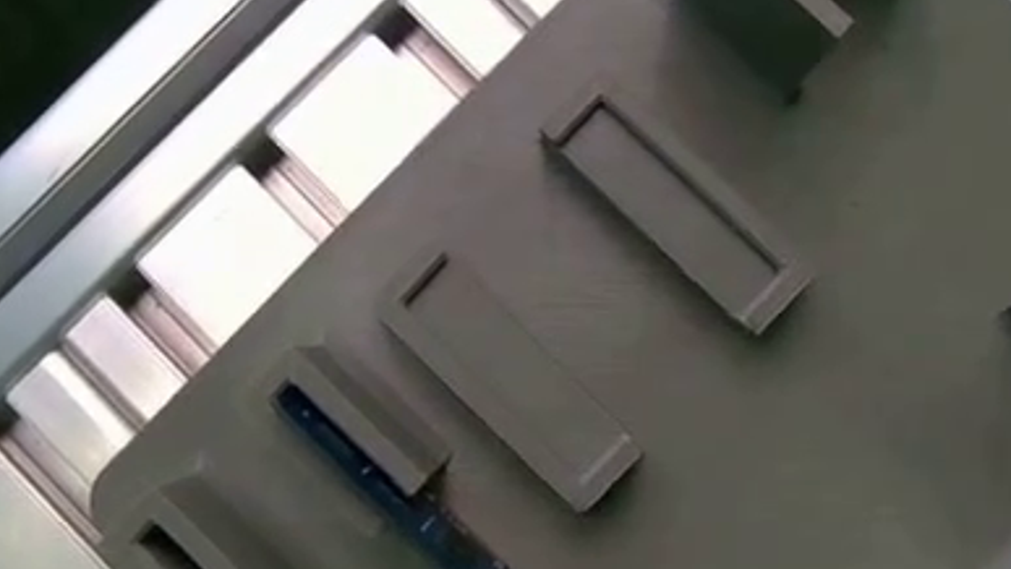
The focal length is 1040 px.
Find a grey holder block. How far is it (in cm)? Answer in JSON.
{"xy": [442, 314], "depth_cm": 20.0}
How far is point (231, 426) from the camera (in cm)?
21.1
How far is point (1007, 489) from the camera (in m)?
0.206
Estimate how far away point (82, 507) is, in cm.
21.8
